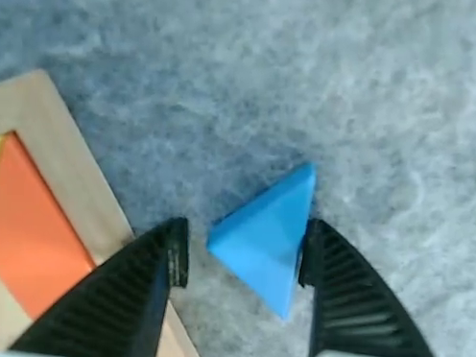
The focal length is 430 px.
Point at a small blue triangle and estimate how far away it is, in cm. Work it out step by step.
Pixel: (266, 228)
Edges: (214, 224), (301, 242)
Size in pixels = √((301 − 214)² + (242 − 224)²) = 89 px
Real size ≈ 2.4 cm
Distance = focal length × real size ÷ size in pixels = 430 × 2.4 ÷ 89 = 11.6 cm
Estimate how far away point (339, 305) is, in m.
0.09
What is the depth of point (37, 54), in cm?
9.9
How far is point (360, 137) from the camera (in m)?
0.10
